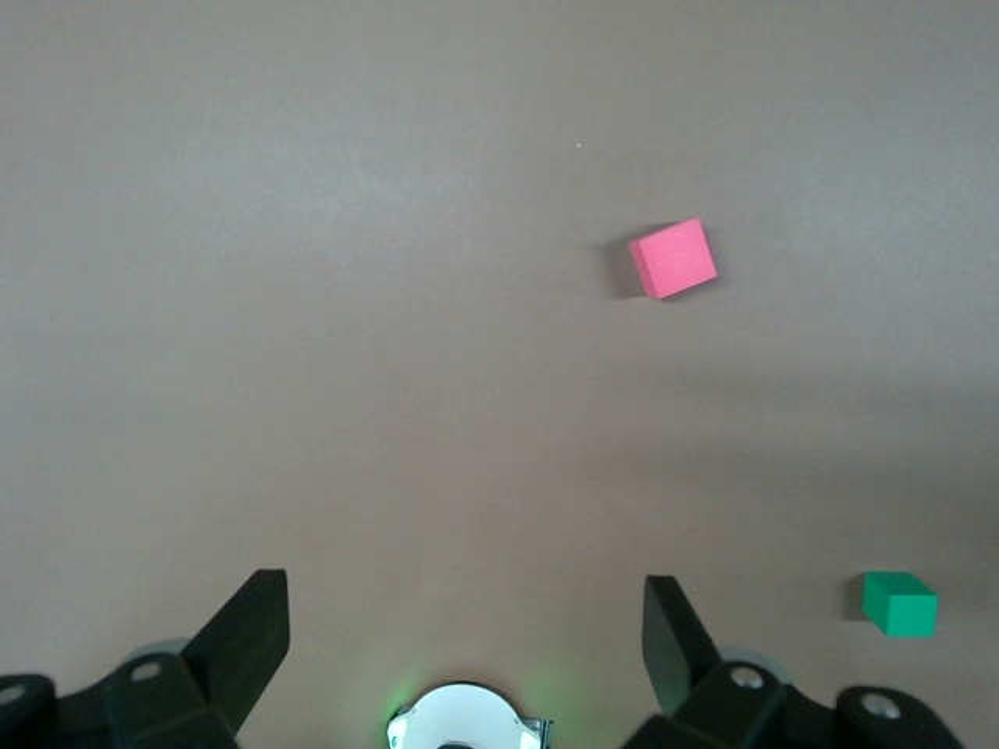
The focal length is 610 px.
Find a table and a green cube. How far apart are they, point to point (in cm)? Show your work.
Table: pixel (465, 590), depth ≈ 71.6 cm
Green cube: pixel (901, 603), depth ≈ 64.1 cm
Gap in the image plane ≈ 47.1 cm
Depth gap = 71.6 − 64.1 = 7.5 cm
Distance = √(gap in the image plane² + depth gap²) = √(47.1² + 7.5²) = 47.7 cm
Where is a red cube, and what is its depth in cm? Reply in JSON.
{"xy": [671, 258], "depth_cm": 57.5}
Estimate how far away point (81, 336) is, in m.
0.68
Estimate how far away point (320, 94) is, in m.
0.62
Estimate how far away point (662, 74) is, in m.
0.60
